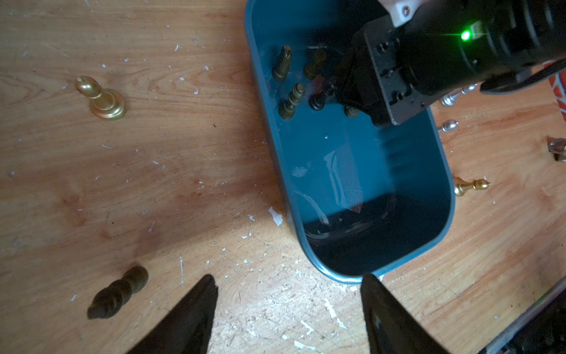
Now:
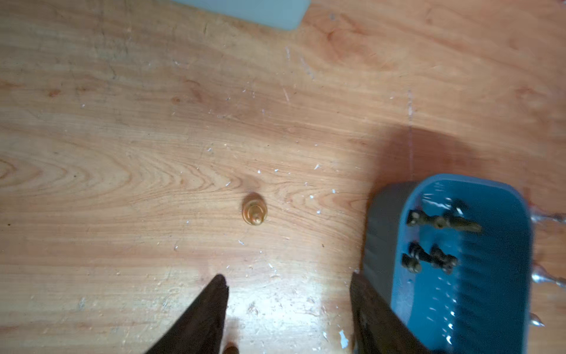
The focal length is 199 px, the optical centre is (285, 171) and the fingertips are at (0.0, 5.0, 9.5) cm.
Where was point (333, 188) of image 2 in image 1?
[206, 65]
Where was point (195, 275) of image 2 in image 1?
[53, 198]
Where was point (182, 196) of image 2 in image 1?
[1, 113]
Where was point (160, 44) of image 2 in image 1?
out of view
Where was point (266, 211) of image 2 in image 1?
[123, 102]
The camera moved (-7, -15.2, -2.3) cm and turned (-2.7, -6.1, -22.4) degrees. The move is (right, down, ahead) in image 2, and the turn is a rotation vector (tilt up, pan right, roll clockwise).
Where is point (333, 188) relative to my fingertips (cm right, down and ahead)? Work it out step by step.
Match in image 1: (206, 65)
Lens distortion: small
Without the rotation = (206, 65) rotated by (2.7, 6.1, 22.4) degrees = (275, 37)
Shift in y = 37 - 188 = -151 px
Pixels from centre = 37 - 171 = -134 px
Depth = (focal length * move down - pixels from centre * move ahead) / shift = (199 * (-15.2) - (-134) * (-2.3)) / (-151) = (-3024.8 - 308.2) / (-151) = -3333 / (-151) = 22.1 cm
Right of the camera = (x - centre x) * depth / focal length = (333 - 285) * 22.1 / 199 = 5.3 cm
Down from the camera = (y - centre y) * depth / focal length = (188 - 171) * 22.1 / 199 = 1.9 cm
Offset = (right, down, depth) - fingertips = (5.3, 1.9, 22.1) - (0.0, 5.0, 9.5) = (5.3, -3.1, 12.6) cm
Would closing now pinch that exact spot? no
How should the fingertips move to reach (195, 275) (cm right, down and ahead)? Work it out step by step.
Match in image 1: (53, 198)
Lens distortion: small
Without the rotation = (53, 198) rotated by (2.7, 6.1, 22.4) degrees = (104, 109)
Shift in y = 109 - 275 = -166 px
Pixels from centre = 109 - 171 = -62 px
Depth = (focal length * move down - pixels from centre * move ahead) / shift = (199 * (-15.2) - (-62) * (-2.3)) / (-166) = (-3024.8 - 142.6) / (-166) = -3167.4 / (-166) = 19.1 cm
Right of the camera ~ -8.6 cm
Down from the camera ~ 9.3 cm
Offset = (right, down, depth) - fingertips = (-8.6, 9.3, 19.1) - (0.0, 5.0, 9.5) = (-8.6, 4.3, 9.6) cm
Would closing now pinch that exact spot? no
